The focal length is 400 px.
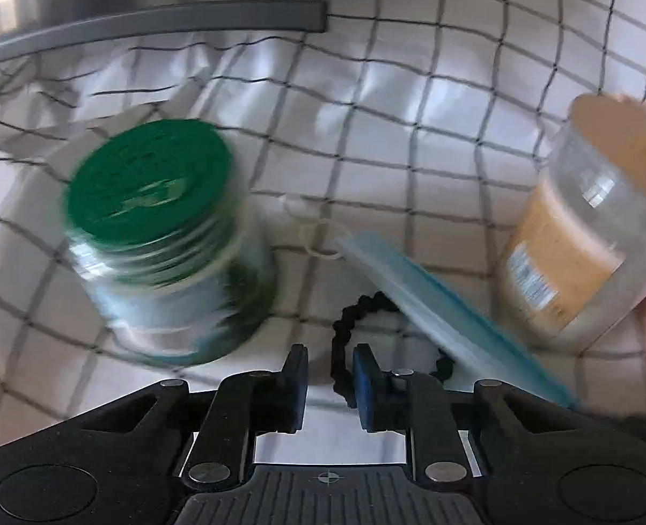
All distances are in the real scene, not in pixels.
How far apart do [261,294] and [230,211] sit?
3.9cm

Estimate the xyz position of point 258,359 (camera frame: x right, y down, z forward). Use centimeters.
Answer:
(-2.9, 4.3, 17.4)

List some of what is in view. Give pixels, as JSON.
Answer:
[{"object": "black beaded hair tie", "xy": [353, 318]}]

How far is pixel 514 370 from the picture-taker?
0.463 feet

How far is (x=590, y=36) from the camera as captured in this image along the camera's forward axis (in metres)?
0.226

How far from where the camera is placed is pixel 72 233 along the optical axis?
0.114 metres

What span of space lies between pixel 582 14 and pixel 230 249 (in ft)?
1.041

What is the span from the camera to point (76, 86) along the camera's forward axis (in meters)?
0.290

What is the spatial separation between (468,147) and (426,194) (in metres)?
0.059

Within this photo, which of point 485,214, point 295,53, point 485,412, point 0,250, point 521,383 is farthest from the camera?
point 295,53

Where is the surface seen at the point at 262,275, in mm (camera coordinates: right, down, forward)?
(-23, 5, 151)

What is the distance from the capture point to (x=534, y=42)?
23.2 cm

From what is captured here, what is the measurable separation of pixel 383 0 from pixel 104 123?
0.698 feet

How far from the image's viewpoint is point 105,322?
182 mm

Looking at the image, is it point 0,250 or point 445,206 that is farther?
point 445,206

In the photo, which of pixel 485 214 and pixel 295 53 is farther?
pixel 295 53

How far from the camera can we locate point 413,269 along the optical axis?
17.0 cm

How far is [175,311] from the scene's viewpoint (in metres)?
0.129
